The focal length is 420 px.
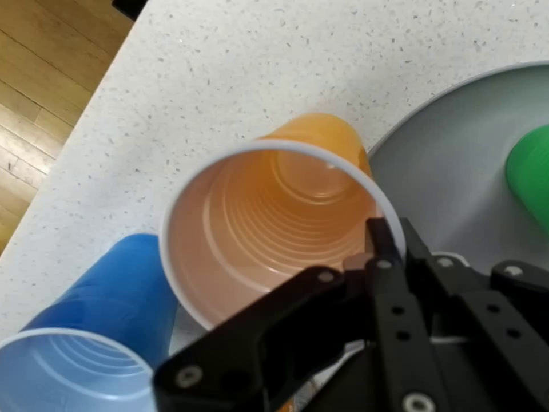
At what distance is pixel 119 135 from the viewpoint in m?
0.292

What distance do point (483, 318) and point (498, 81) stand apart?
213mm

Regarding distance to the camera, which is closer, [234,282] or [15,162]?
[234,282]

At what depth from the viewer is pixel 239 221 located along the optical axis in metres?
0.213

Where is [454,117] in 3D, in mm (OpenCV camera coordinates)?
(118, -58, 264)

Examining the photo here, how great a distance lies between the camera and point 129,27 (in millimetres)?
1081

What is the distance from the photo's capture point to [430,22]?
0.805 ft

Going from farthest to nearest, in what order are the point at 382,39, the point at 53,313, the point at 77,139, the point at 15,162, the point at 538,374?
the point at 15,162 → the point at 77,139 → the point at 382,39 → the point at 53,313 → the point at 538,374

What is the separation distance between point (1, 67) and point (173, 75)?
3.706 feet

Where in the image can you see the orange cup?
(299, 200)

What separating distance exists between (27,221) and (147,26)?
17.3 centimetres

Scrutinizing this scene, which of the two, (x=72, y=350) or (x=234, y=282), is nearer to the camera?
(x=234, y=282)

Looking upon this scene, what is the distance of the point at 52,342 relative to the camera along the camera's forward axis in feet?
0.898

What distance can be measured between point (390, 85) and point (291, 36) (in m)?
0.070

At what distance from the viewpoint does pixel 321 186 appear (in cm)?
25.6

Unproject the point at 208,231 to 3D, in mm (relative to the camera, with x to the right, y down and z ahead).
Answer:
(-30, 12, 195)

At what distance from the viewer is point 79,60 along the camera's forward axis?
1132 mm

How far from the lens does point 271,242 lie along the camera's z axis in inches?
8.64
